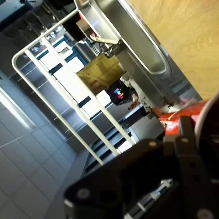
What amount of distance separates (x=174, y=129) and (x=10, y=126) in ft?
16.95

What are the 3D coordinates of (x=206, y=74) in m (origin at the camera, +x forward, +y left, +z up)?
(0.500, -0.230, 0.084)

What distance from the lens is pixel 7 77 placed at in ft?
20.97

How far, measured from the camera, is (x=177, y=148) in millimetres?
115

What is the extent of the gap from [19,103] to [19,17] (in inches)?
86.99

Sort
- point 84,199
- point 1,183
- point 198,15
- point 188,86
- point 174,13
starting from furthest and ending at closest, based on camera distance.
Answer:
point 1,183
point 188,86
point 174,13
point 198,15
point 84,199

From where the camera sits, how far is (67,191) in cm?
9.0

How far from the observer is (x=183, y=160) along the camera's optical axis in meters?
0.10

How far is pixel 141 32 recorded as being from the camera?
0.82 m

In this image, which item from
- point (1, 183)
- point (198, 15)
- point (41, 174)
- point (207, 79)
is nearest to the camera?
point (198, 15)

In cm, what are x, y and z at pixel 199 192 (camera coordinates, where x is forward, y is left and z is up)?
(7.5, -3.2, -2.9)

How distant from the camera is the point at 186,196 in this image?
7.4 cm

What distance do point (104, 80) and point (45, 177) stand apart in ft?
12.20

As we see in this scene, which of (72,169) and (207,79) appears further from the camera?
(72,169)

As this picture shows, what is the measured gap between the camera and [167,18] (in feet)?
1.56

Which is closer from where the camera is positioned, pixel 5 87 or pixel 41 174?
pixel 41 174

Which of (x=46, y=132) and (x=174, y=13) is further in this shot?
(x=46, y=132)

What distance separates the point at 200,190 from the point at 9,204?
3.98 metres

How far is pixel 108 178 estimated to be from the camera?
0.313 feet

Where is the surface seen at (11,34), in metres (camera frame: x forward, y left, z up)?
(6.326, 2.513, 1.964)

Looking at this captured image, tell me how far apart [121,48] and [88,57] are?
496.5cm

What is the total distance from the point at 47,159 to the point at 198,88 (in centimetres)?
484.7

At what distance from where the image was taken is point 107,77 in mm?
1378
